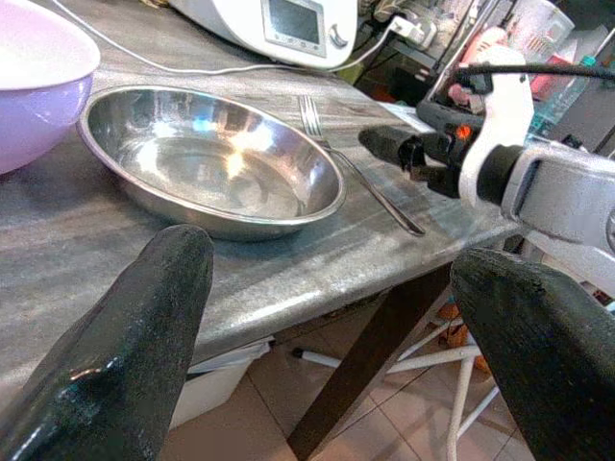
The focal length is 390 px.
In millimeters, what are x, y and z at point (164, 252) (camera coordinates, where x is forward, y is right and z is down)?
(80, -30, 4)

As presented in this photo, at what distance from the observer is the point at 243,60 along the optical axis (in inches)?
21.73

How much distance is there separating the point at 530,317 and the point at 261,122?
26.8 centimetres

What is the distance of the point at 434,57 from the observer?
80.9 cm

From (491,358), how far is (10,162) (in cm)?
19.2

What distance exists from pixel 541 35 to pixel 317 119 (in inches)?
32.25

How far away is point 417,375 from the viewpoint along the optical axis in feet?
3.967

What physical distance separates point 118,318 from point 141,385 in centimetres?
1.2

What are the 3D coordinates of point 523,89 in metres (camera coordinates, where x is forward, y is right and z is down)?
(0.280, 0.152, -0.102)

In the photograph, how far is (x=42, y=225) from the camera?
183mm

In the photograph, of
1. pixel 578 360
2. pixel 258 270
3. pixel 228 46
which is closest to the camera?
pixel 578 360

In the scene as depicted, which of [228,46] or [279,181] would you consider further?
[228,46]

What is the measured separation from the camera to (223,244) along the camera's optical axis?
0.222 m

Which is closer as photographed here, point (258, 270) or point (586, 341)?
point (586, 341)

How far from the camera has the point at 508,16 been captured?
33.17 inches

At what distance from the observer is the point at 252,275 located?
21.2 cm

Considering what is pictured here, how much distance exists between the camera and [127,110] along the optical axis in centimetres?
24.5
